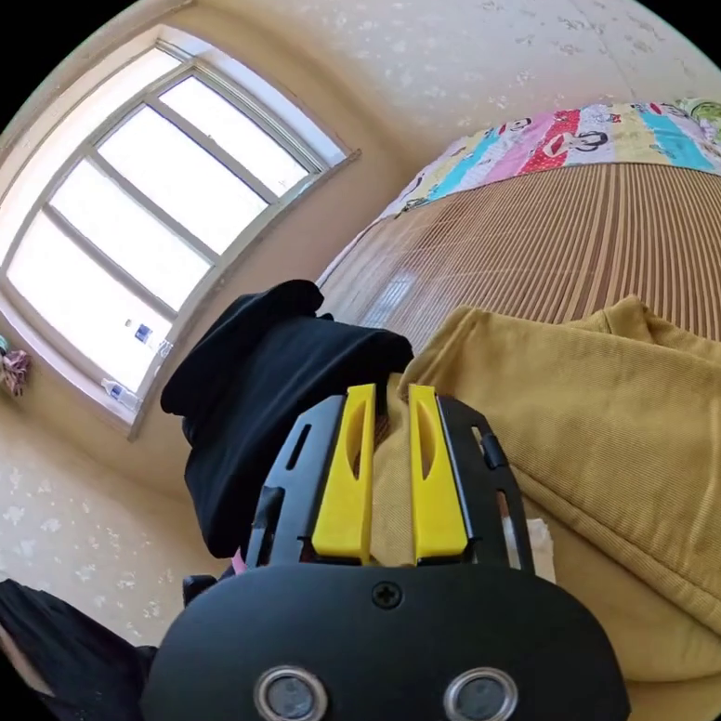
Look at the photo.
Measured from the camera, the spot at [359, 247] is 84.4cm away.
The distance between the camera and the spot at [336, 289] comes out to 72.0cm.
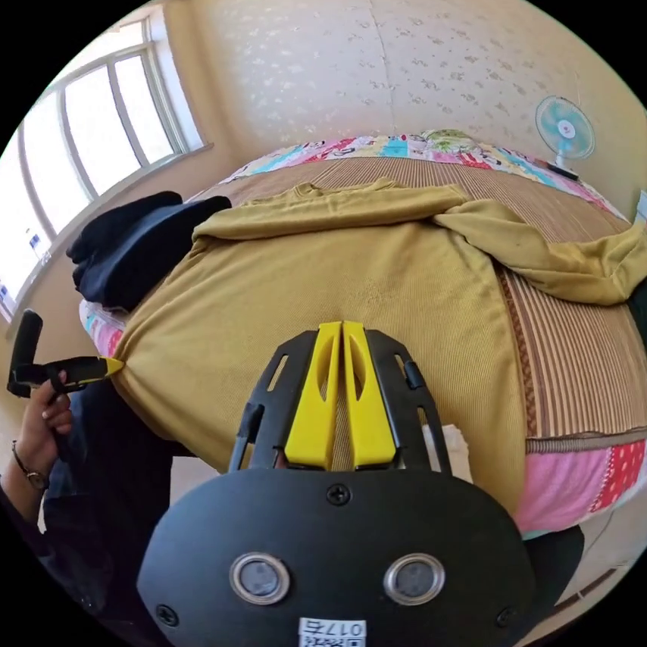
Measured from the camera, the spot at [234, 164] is 152.3cm away.
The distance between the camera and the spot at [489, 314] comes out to 16.1cm.
